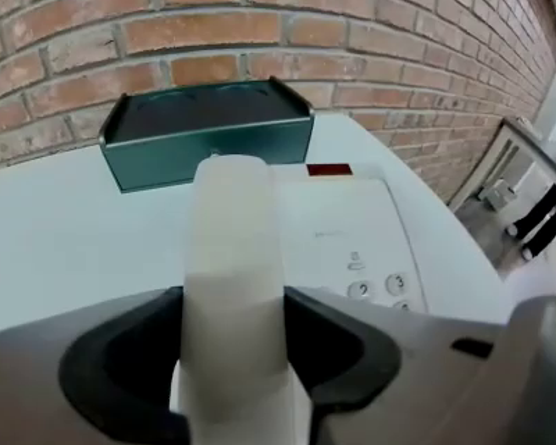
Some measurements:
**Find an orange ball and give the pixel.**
can't see any orange ball

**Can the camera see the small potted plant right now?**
no

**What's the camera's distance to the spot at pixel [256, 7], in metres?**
about 0.203m

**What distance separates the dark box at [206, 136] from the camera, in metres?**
about 0.202m

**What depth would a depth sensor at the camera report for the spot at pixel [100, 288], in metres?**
about 0.149m

